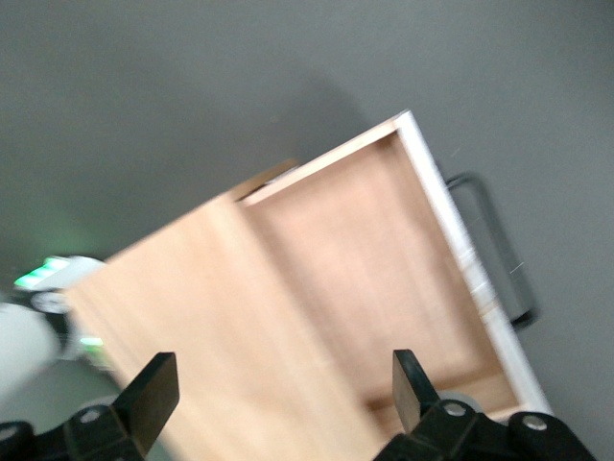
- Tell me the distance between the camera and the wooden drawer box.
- 34.2 cm.
